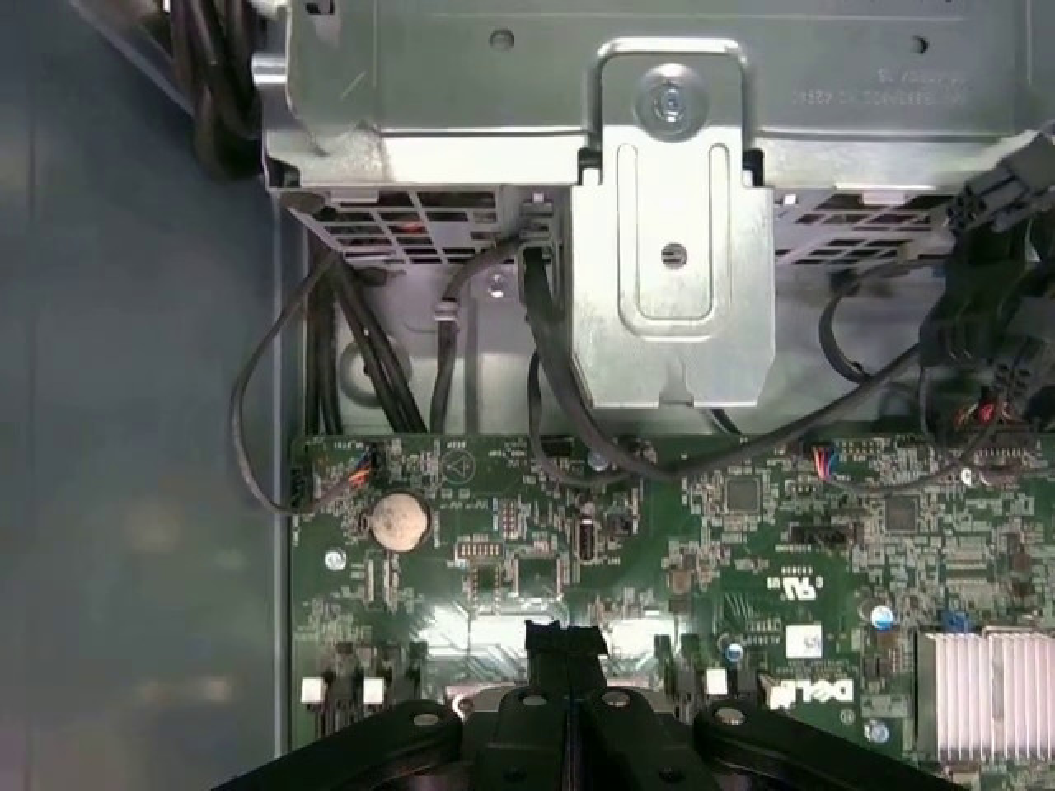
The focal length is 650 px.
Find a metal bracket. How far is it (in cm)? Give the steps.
Pixel: (671, 223)
Edges: (672, 40), (672, 401)
Span in pixels = 401 - 40 = 361 px
Real span ~ 8.7 cm
Depth = focal length * real span / span in pixels = 650 * 8.7 / 361 = 15.7 cm
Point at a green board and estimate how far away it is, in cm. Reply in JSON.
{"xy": [755, 561], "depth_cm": 23.8}
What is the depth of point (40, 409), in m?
0.120
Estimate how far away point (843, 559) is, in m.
0.239
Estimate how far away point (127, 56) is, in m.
0.145
